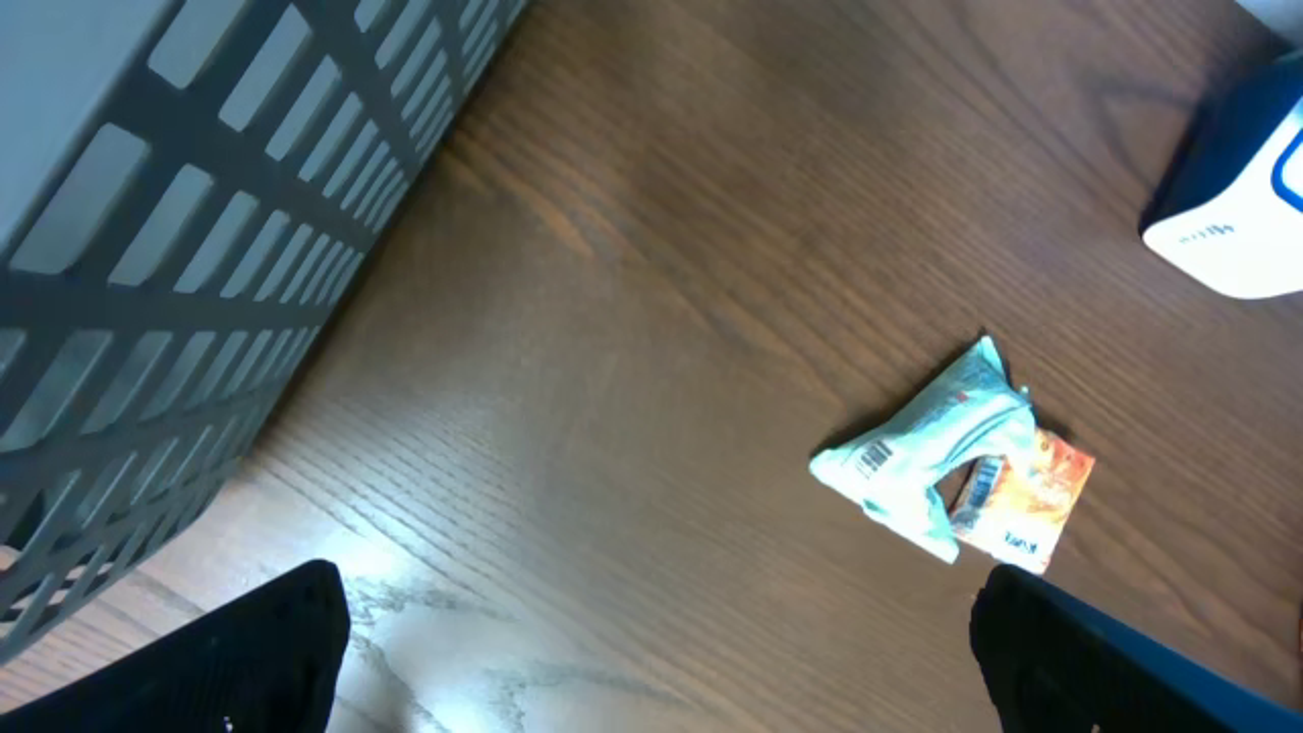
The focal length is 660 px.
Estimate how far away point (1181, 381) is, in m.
0.41
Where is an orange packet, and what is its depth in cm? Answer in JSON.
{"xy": [1014, 499], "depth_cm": 36.2}
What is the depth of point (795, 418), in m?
0.37
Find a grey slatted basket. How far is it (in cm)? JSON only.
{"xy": [188, 243], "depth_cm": 14.5}
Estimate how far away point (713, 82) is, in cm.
35.8
